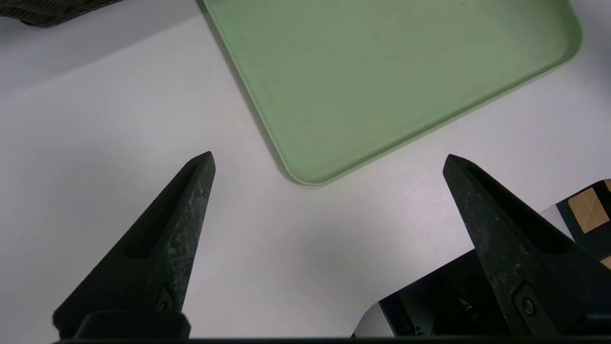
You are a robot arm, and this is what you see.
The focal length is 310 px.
Input: Camera-wise, the green tray located at (382, 71) or the point at (510, 218), which is closer?
Output: The point at (510, 218).
Input: What's the depth to the point at (422, 179)? Roughly is fine. Write numbers in words.
Output: Thirty-five centimetres.
Input: depth of the point at (316, 270)
Roughly is fine. Write numbers in words.
Output: Thirty-three centimetres.
Input: How far away does the point at (445, 124) sit from the point where this was shot? Roughly is fine. Write numbers in words.
Output: Thirty-five centimetres.
Input: Would you say the point at (376, 279) sits under 10 centimetres away from the camera?
Output: No.
Input: distance camera the point at (422, 262)
Roughly is fine. Write numbers in words.
Output: Thirty-four centimetres.
